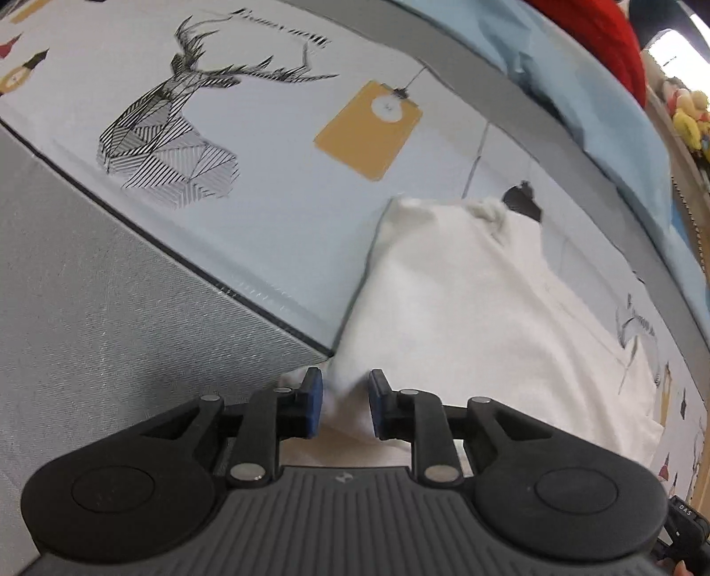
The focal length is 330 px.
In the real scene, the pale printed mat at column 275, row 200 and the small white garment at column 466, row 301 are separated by 0.146 metres, point to point.
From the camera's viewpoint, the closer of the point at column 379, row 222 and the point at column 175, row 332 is the point at column 175, row 332.
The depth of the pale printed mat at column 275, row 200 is 0.212 metres.
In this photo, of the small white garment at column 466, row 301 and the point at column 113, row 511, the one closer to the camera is the point at column 113, row 511.
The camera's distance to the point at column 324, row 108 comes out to 0.245 metres.
